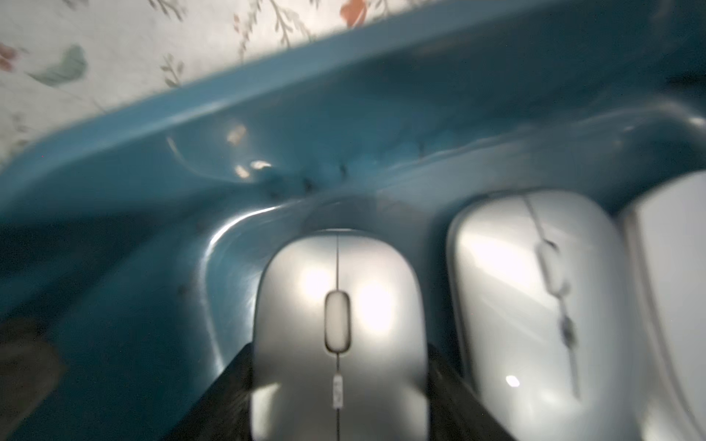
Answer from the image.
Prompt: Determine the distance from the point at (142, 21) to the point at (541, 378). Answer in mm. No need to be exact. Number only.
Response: 189

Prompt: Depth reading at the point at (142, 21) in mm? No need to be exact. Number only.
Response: 100

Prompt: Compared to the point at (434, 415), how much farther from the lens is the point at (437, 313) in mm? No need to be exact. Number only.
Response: 25

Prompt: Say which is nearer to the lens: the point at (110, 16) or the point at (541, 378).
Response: point at (541, 378)

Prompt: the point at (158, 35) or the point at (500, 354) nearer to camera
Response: point at (500, 354)

